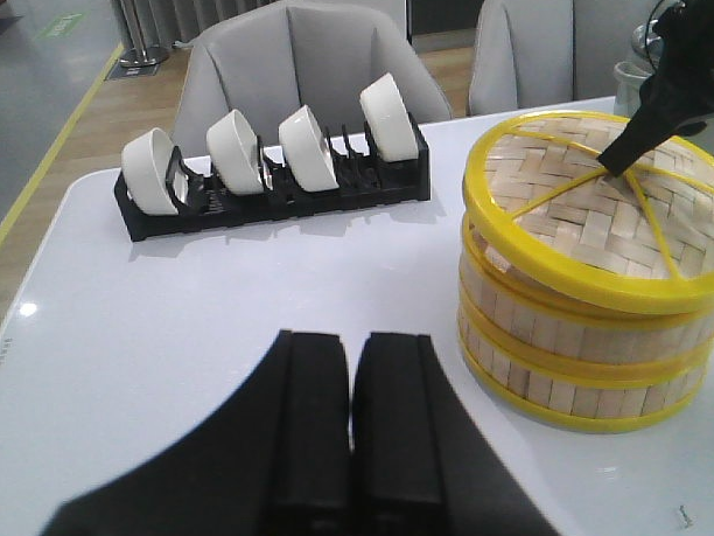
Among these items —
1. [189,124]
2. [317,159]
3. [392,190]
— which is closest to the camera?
[317,159]

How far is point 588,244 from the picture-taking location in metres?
0.405

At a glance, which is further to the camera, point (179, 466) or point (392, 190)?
point (392, 190)

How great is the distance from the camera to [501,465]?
8.5 centimetres

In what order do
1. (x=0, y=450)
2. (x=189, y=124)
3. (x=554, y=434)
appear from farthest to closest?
(x=189, y=124), (x=0, y=450), (x=554, y=434)

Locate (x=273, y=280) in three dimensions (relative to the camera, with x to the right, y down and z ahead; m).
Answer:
(-0.097, 0.015, 0.665)

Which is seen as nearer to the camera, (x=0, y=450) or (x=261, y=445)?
(x=261, y=445)

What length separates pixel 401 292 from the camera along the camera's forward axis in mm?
633

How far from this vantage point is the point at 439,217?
738mm

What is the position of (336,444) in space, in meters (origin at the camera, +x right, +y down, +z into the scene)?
(-0.003, 0.026, 0.087)

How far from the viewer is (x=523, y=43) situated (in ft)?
3.474

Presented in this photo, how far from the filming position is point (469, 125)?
93.6 centimetres

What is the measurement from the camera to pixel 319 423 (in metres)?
0.091

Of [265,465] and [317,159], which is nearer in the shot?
[265,465]

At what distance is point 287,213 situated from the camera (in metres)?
0.756

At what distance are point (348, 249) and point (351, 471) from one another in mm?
618

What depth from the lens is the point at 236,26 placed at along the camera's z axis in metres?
0.991

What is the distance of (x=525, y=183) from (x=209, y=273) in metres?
0.398

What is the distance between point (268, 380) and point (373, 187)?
2.215 feet

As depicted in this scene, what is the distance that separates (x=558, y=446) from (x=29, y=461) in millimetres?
444

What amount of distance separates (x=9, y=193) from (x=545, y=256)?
273.2 cm

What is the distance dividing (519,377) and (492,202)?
0.504 feet

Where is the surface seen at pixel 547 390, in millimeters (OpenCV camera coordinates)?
(153, 98, 467)
